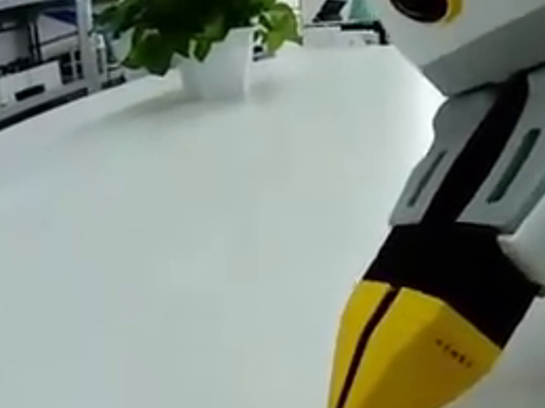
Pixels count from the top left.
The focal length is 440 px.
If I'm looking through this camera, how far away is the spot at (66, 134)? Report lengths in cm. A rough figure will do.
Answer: 75
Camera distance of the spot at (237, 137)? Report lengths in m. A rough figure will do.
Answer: 0.53
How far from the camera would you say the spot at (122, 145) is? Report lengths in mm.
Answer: 589
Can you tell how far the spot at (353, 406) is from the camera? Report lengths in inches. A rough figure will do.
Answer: 4
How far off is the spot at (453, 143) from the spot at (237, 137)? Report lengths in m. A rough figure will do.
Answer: 0.41
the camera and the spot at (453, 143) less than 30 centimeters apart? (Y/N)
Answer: Y
